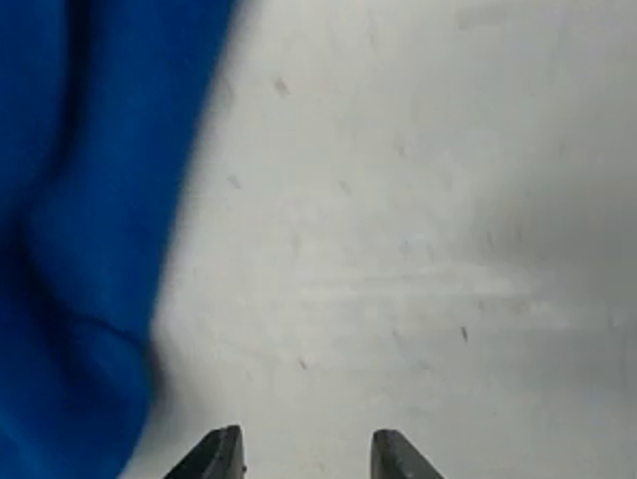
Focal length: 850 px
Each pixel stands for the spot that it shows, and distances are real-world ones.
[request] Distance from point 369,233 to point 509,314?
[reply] 0.04 meters
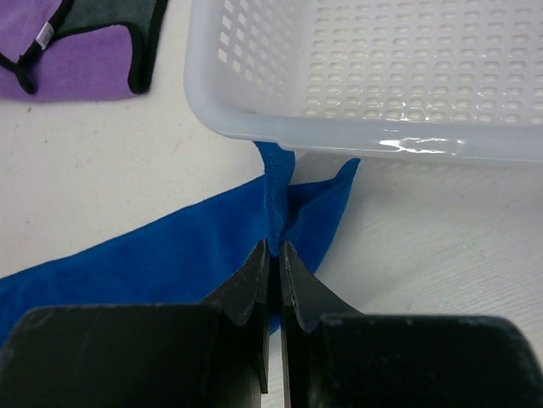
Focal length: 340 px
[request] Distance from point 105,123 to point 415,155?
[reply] 0.30 meters
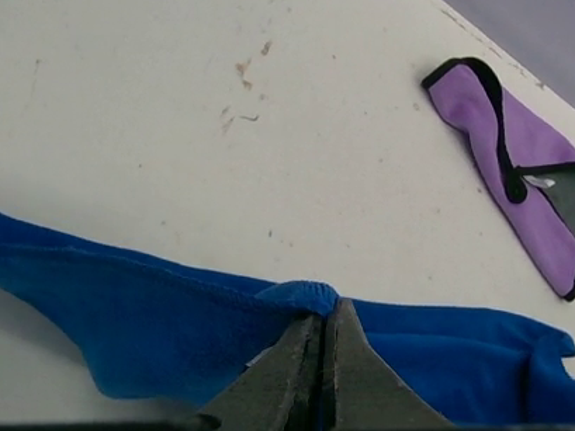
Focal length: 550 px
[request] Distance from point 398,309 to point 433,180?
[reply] 0.14 meters
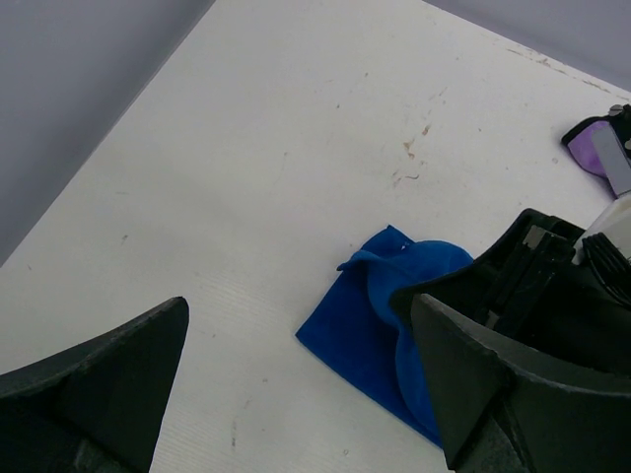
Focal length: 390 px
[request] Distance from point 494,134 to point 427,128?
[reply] 0.08 meters
